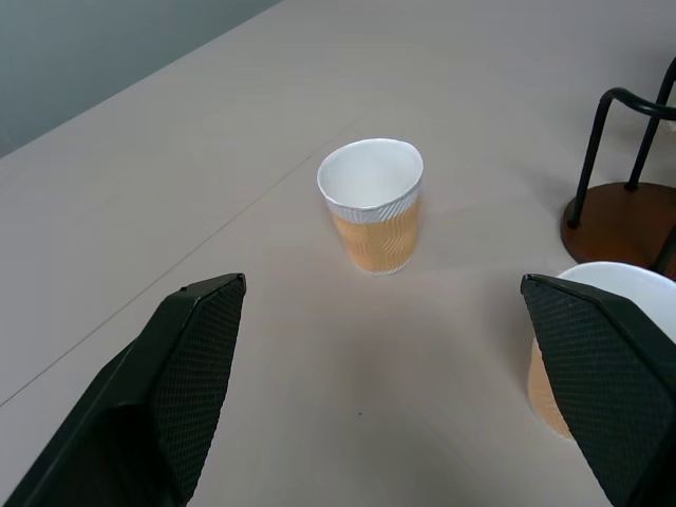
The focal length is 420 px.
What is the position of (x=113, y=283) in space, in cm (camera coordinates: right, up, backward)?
(-20.0, -2.5, -36.7)

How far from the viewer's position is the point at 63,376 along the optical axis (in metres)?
0.310

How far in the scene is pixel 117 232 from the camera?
1.364ft

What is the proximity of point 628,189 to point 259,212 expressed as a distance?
0.311 meters

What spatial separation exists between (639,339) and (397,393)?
203 millimetres

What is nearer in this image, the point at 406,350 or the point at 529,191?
the point at 406,350

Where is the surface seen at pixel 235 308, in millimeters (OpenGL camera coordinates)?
(-24, -12, -97)

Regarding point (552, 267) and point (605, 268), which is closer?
point (605, 268)

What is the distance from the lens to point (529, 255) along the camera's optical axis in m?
0.312

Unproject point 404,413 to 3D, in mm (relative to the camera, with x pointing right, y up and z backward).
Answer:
(39, -94, -247)

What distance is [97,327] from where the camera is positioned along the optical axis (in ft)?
1.103

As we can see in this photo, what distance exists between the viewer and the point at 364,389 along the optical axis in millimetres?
261

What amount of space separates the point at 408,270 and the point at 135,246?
0.854 ft

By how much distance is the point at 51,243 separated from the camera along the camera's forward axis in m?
0.423

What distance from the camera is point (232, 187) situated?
1.414 feet

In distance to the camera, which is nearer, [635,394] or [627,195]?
[635,394]

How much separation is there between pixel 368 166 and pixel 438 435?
188 mm

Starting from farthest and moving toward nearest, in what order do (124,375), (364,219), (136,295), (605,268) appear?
(136,295) → (364,219) → (605,268) → (124,375)

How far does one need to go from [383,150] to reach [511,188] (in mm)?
132

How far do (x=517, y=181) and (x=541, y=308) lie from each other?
0.300 meters

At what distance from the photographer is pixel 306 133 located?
18.45 inches

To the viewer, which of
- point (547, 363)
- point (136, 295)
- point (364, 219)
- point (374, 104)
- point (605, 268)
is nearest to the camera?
point (547, 363)

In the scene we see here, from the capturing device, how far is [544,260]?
30.6 cm
